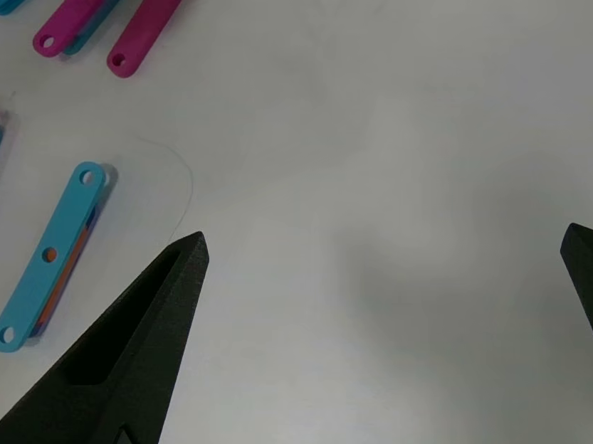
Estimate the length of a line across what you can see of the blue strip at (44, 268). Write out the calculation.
Actual size ≈ 11.8 cm
Opposite edges: (2, 351), (97, 164)
Size in pixels = √((97 - 2)² + (351 - 164)²) = 210 px
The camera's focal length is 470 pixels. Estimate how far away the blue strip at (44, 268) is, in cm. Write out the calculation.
Depth = focal length · actual size / size in pixels = 470 · 11.8 / 210 = 26.4 cm
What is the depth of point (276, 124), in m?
0.280
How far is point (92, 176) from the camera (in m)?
0.277
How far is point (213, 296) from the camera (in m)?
0.264
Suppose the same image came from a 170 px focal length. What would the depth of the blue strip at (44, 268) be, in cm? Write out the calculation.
Depth = focal length · actual size / size in pixels = 170 · 11.8 / 210 = 9.6 cm
